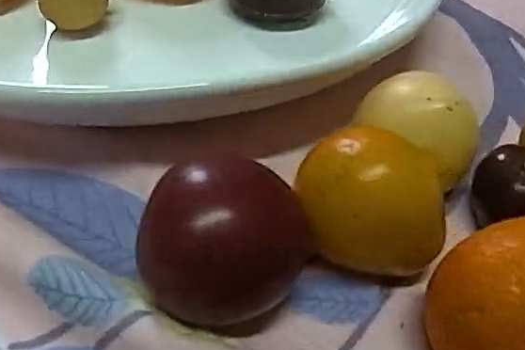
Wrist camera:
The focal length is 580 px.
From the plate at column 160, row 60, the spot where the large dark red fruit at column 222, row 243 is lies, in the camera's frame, 2.3 cm to the right, 6.7 cm down and 7.5 cm back.
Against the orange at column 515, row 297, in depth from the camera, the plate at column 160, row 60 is farther.
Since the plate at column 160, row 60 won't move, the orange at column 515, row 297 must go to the left in the image to meet it.
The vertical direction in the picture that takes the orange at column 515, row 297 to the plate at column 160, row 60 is up.
